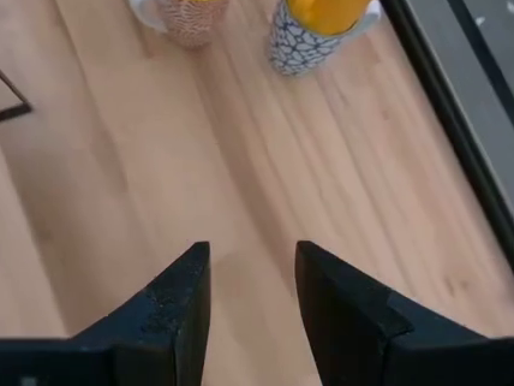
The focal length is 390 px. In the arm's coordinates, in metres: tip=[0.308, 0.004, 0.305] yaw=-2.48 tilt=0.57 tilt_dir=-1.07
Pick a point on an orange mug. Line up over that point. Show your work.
Orange mug: at (327, 5)
Going straight down, the gripper lands at: (199, 269)
Gap right in the image: about 0.098 m
Gap up in the image: about 0.222 m
Image right, in the arm's axes = (cos(yaw), sin(yaw)) = (cos(-2.48), sin(-2.48)) = (-0.789, -0.614)
Image up, in the arm's axes = (-sin(yaw), cos(yaw)) = (0.614, -0.789)
Move = gap right * image right + gap up * image up = 0.098 * (-0.789, -0.614) + 0.222 * (0.614, -0.789) = (0.059, -0.235) m
Goal = tip + move = (0.308, 0.004) + (0.059, -0.235) = (0.367, -0.231) m
Distance to move = sqrt(0.059^2 + (-0.235)^2) = 0.242 m
Already lined up (within 0.02 m)? 0.242 >= 0.02, so no
